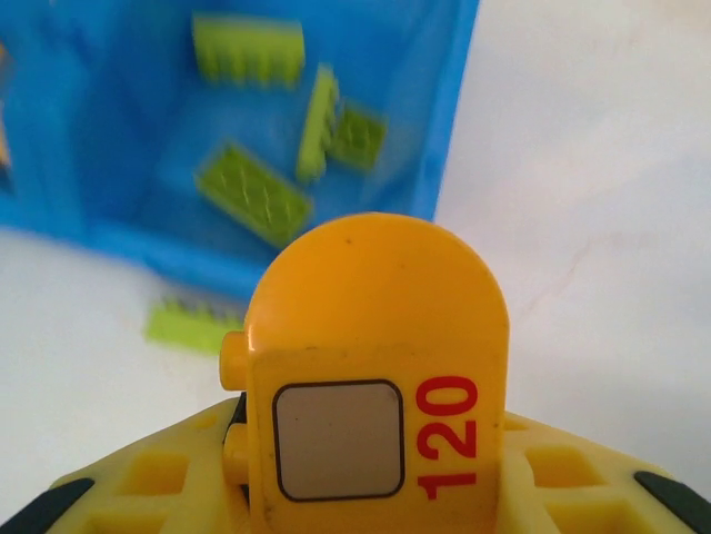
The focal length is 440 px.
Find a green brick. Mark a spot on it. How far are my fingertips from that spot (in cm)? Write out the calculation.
Where the fingertips would meet: pixel (363, 429), depth ≈ 9.4 cm
Green brick: pixel (359, 138), depth ≈ 27.5 cm
Ahead = object depth - fingertip depth = 27.5 - 9.4 = 18.1 cm
Right of the fingertips ≈ 0.0 cm
Down from the fingertips ≈ -11.5 cm
Straight-line distance = √(ahead² + right² + down²) = √(18.1² + 0.0² + (-11.5)²) = 21.4 cm
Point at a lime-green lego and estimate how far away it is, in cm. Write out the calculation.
Pixel: (238, 183)
Opposite edges: (238, 219), (272, 172)
Size in pixels = √((272 - 238)² + (219 - 172)²) = 58 px
True size ≈ 3.5 cm
Depth = focal length × true size / size in pixels = 440 × 3.5 / 58 = 26.6 cm
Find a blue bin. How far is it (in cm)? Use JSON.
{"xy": [114, 121], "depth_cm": 20.4}
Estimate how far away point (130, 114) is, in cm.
21.8
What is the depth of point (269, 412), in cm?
6.2
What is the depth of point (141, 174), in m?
0.252
